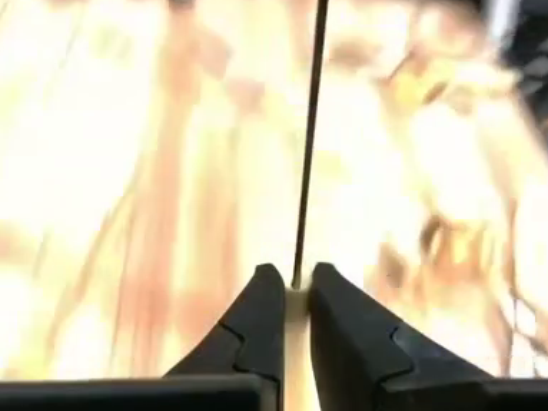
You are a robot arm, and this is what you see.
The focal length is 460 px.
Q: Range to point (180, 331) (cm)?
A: 28.1 centimetres.
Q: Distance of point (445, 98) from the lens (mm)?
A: 509 millimetres.
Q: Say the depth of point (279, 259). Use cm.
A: 33.0 centimetres.
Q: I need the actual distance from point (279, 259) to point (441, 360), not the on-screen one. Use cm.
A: 26.7 centimetres.
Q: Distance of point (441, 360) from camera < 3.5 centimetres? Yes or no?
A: No.
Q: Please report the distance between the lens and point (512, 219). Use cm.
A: 41.4 centimetres.
